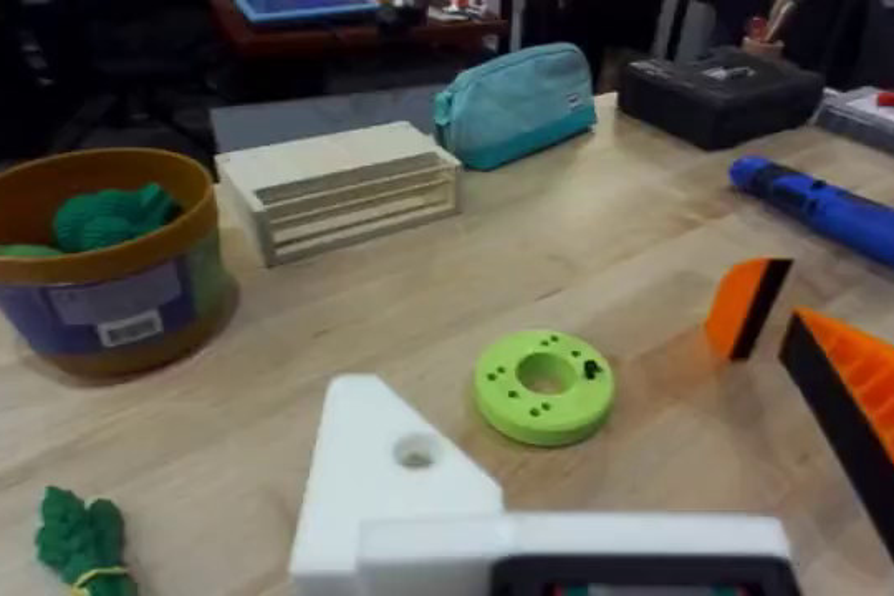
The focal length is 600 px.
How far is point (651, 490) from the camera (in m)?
0.34
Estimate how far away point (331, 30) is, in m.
1.39
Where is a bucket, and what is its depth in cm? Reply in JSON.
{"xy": [93, 264], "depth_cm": 32.2}
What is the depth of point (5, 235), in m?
0.38
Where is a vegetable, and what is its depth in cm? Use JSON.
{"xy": [80, 538], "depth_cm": 27.3}
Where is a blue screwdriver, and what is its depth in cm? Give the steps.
Location: (831, 209)
Edges: (836, 242), (854, 194)
Span in pixels = sqrt((854 - 836)**2 + (242 - 194)**2) = 51 px
Actual span ~ 4.6 cm
Distance from the camera = focal length * actual span / span in pixels = 600 * 4.6 / 51 = 54.1 cm
